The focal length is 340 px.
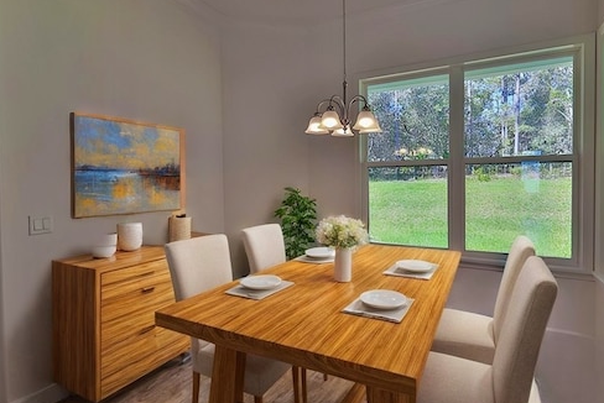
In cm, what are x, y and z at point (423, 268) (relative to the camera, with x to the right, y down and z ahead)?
(71, 39, 194)

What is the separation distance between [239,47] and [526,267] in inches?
128

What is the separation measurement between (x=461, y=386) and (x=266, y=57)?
3273 mm

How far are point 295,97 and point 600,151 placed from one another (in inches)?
99.9

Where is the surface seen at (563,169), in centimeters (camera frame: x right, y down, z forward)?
(198, -24, 247)

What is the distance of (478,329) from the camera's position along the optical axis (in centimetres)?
186

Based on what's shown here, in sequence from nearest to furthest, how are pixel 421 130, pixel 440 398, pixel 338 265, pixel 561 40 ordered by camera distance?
pixel 440 398 < pixel 338 265 < pixel 561 40 < pixel 421 130

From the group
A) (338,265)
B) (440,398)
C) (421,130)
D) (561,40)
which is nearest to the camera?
(440,398)

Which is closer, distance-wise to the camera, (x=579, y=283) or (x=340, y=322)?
(x=340, y=322)

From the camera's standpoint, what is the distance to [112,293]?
2112 mm

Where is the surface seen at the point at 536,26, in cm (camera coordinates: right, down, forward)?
(178, -133, 244)

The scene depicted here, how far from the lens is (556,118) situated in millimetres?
2482

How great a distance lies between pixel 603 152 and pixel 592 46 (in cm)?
76

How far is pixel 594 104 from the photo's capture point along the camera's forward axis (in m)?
2.27

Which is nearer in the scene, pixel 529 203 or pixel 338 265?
pixel 338 265

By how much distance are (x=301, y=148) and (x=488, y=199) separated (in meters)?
1.77

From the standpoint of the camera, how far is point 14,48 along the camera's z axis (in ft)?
6.54

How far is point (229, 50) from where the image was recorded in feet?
11.5

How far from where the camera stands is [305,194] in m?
3.47

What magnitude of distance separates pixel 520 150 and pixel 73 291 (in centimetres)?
330

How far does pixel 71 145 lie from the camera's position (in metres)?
2.29

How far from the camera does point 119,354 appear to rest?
7.09 ft

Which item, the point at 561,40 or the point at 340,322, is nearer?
the point at 340,322
